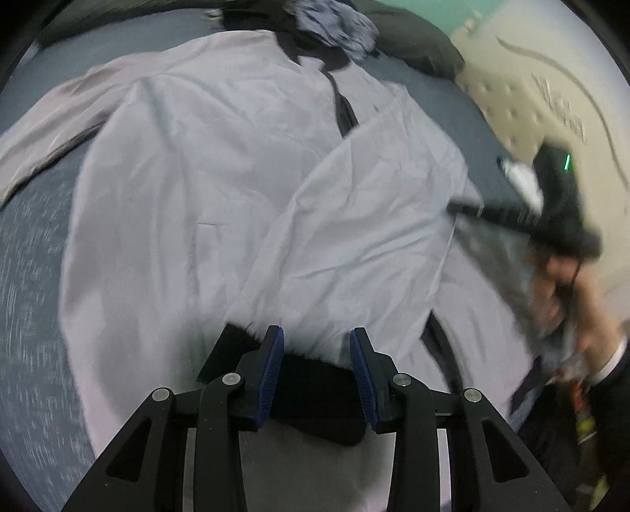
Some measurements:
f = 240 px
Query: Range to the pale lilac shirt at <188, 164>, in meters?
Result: I'd say 0.167 m.
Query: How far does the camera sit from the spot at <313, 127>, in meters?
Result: It's about 0.241 m away.
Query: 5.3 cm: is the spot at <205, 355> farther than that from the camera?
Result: yes
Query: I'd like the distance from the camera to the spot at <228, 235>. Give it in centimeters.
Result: About 16.2 cm from the camera.
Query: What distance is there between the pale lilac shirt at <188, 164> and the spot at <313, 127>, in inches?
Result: Around 5.7 in, point to point.
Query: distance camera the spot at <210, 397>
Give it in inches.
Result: Estimated at 2.7 in.
